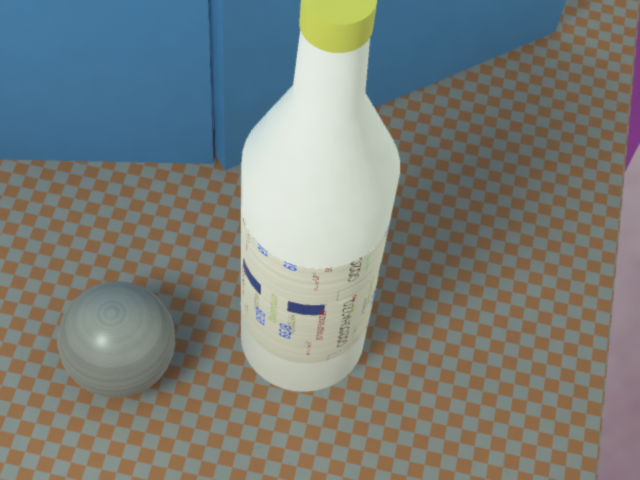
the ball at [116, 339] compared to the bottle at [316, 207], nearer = the bottle
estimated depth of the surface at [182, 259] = 73.7 centimetres
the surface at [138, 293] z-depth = 65.5 centimetres
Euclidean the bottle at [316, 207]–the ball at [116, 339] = 16.8 centimetres
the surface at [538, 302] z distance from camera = 73.6 centimetres
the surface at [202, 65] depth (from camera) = 68.8 centimetres
